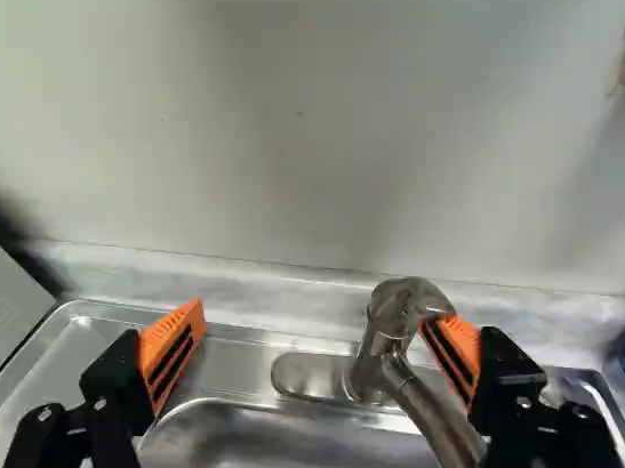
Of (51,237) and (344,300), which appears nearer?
(344,300)

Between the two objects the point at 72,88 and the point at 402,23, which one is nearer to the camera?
the point at 402,23

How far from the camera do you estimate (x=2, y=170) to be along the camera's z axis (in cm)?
33.5

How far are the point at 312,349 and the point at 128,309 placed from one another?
0.286 meters

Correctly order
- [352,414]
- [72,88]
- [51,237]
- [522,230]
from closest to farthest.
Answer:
1. [72,88]
2. [522,230]
3. [352,414]
4. [51,237]

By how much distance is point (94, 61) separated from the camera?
237 mm

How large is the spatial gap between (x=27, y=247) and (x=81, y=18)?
37.7cm

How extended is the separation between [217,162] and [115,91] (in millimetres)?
106

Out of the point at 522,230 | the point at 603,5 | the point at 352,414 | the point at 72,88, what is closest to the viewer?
the point at 603,5

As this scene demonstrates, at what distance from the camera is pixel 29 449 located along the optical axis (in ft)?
0.275

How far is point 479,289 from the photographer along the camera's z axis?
352mm

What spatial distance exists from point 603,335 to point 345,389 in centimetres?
34.5

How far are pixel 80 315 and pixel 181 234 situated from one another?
0.768 feet

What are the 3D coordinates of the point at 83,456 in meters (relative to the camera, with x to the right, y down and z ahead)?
(-0.092, 0.089, 0.103)

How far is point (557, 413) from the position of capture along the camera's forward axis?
0.102m

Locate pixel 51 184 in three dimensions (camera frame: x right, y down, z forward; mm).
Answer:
(-330, -63, 339)

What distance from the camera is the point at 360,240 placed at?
1.093 ft

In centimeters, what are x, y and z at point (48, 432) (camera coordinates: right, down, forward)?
(-9.4, 7.0, 9.1)

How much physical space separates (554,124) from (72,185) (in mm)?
509

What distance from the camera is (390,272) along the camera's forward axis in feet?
1.193

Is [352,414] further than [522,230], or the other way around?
[352,414]

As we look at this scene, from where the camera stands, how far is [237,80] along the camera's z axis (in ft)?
0.768

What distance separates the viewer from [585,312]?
333mm
